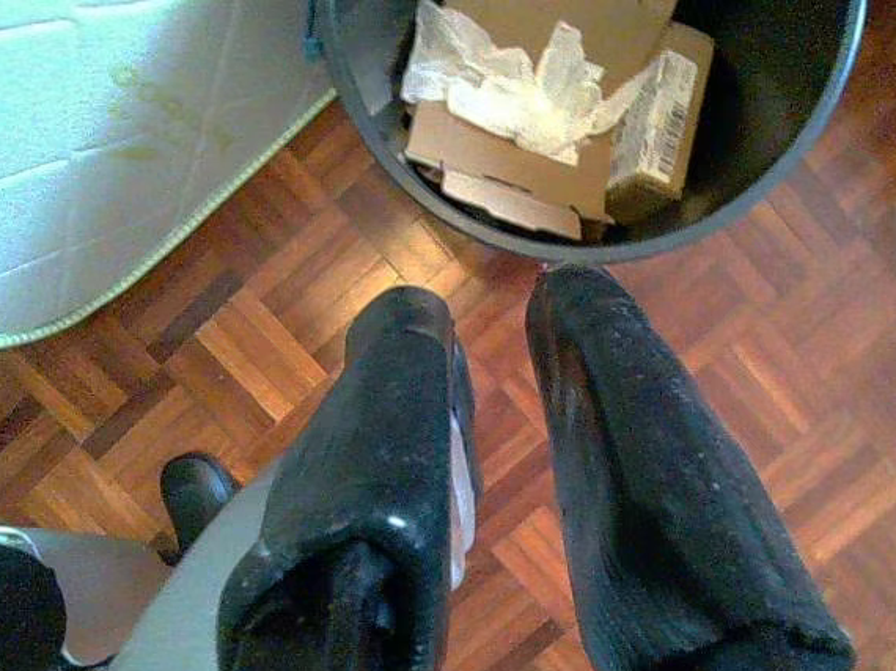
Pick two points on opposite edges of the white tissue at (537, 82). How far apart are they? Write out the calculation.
Physical size ≈ 16.7 cm
Edge pixels: (417, 34), (620, 116)
Size in pixels = √((620 - 417)² + (116 - 34)²) = 219 px
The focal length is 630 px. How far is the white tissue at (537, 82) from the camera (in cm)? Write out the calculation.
Distance = focal length · physical size / size in pixels = 630 · 16.7 / 219 = 48.0 cm
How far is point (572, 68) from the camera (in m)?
0.49
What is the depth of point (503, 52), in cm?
48.2
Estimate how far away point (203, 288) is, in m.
0.64
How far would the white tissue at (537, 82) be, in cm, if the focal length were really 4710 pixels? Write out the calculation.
Distance = focal length · physical size / size in pixels = 4710 · 16.7 / 219 = 359.2 cm
